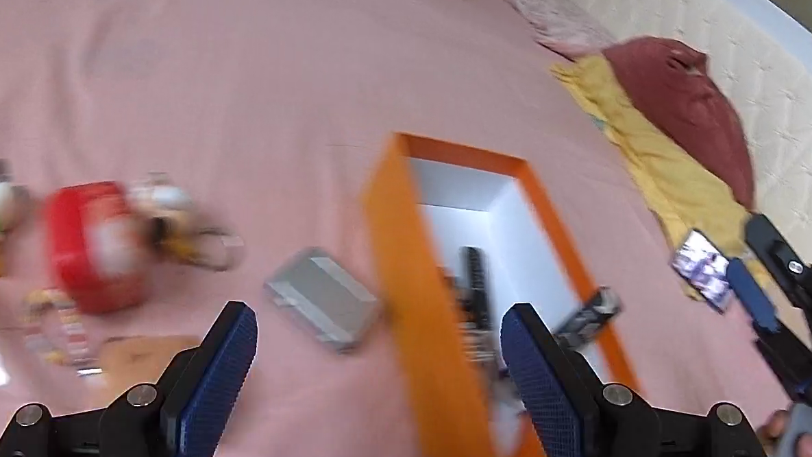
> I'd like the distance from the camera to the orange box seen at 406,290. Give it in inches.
9.6 inches.
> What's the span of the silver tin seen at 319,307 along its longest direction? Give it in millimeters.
It measures roughly 60 millimeters.
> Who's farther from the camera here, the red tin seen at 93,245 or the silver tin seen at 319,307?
I'd go with the silver tin.
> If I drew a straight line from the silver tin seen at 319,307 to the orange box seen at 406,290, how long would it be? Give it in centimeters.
My estimate is 5.4 centimeters.
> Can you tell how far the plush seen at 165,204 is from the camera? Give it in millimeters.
Maybe 206 millimeters.
